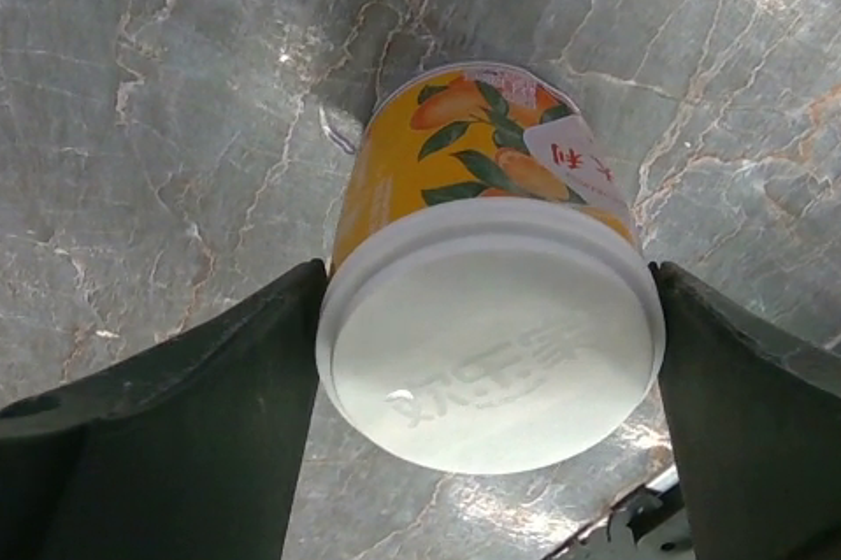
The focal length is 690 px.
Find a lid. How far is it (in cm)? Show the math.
Location: (488, 339)
Opposite edges: (318, 336), (664, 336)
Span in the image = 664 - 318 = 346 px
Physical span ≈ 6.2 cm
Depth = focal length × physical span / span in the image = 690 × 6.2 / 346 = 12.4 cm
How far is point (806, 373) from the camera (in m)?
0.09
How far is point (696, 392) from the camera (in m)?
0.12
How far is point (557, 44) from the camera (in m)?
0.17
